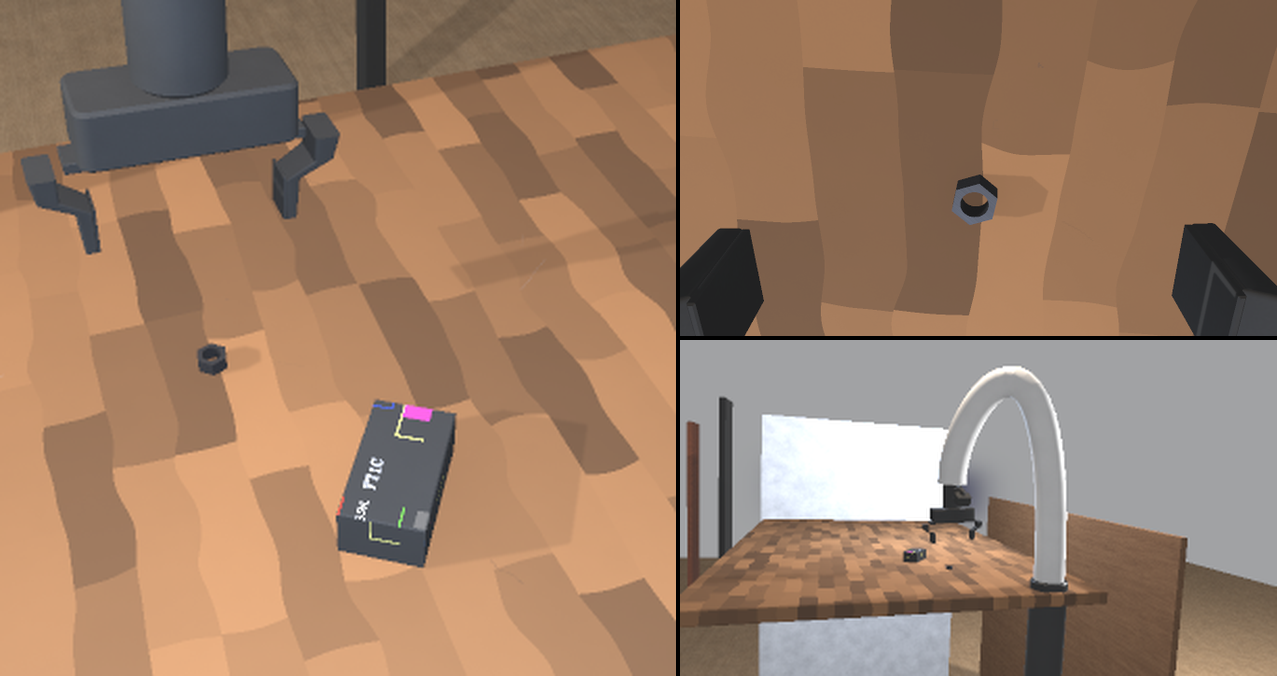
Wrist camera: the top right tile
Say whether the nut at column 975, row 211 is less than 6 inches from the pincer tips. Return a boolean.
True
